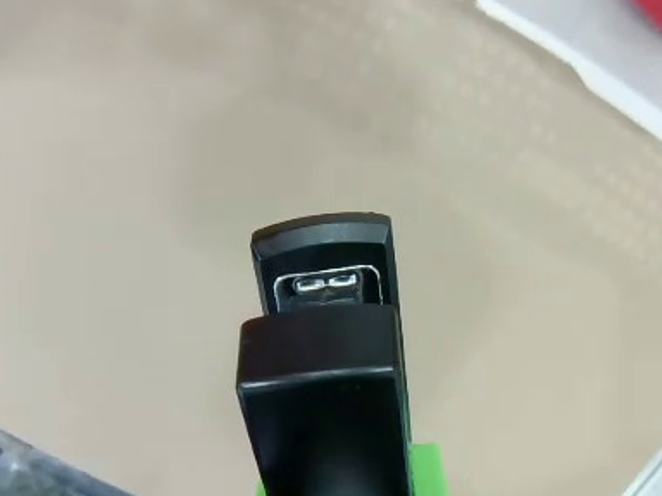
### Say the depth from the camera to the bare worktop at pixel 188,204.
15.4 inches

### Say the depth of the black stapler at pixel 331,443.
4.0 inches

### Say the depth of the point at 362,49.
14.2 inches

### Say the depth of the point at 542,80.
14.2 inches

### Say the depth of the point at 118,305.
16.3 inches

